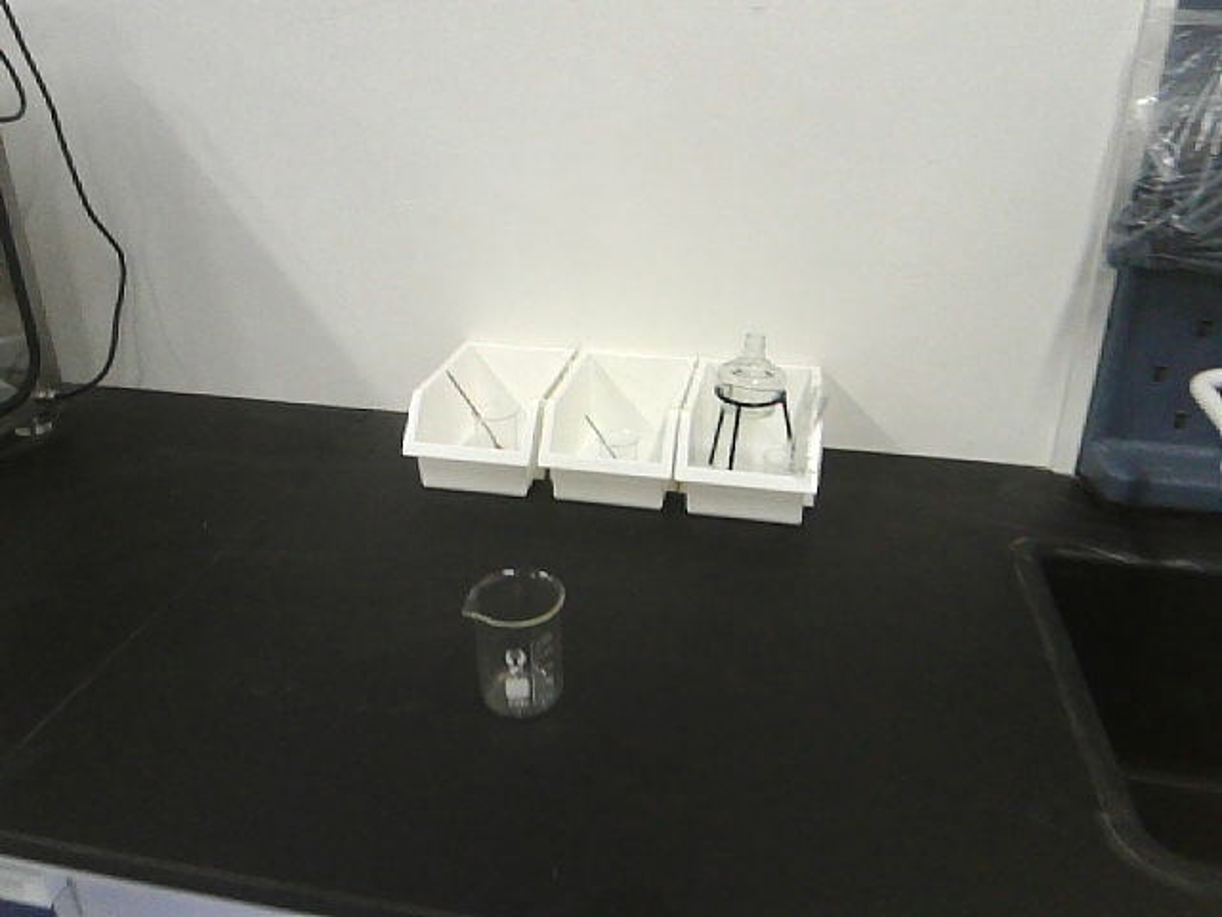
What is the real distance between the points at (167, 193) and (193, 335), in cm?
19.9
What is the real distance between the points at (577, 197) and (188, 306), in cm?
59.8
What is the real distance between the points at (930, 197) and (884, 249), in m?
0.074
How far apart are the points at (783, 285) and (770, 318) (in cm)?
4.2
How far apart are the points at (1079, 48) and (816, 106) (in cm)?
27.0
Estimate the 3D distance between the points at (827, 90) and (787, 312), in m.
0.254
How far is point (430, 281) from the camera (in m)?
1.231
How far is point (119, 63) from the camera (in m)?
1.208
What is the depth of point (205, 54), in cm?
117.9
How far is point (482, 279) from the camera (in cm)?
121.4
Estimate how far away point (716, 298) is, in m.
1.164
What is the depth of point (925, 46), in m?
1.010
